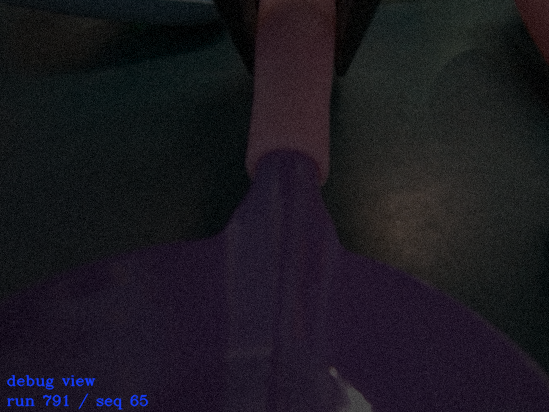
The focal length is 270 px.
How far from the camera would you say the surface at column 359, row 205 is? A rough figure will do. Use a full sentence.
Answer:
The picture puts the surface at column 359, row 205 at a depth of 6 cm.
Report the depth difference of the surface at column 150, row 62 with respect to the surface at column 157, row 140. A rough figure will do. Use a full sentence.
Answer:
Relative to the surface at column 157, row 140, the surface at column 150, row 62 is further back by 3 cm.
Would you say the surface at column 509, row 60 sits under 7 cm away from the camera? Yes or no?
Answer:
No.
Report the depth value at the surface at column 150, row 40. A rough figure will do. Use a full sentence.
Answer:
From the lens, the surface at column 150, row 40 is about 12 cm away.
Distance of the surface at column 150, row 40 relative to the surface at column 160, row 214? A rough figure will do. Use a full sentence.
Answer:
Measured point to point, the surface at column 160, row 214 and the surface at column 150, row 40 are 9 cm apart.
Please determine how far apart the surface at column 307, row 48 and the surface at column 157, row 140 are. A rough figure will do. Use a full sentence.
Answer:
A straight line from the surface at column 307, row 48 to the surface at column 157, row 140 would be 5 cm long.
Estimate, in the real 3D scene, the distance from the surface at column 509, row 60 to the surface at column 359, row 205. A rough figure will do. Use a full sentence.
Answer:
The vector from the surface at column 509, row 60 to the surface at column 359, row 205 has a length of 10 cm.
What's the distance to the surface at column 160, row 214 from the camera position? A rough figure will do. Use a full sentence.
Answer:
The surface at column 160, row 214 sits 7 cm from the camera.
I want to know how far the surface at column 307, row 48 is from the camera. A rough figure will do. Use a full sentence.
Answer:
Seen from the camera, the surface at column 307, row 48 lies at a depth of 7 cm.
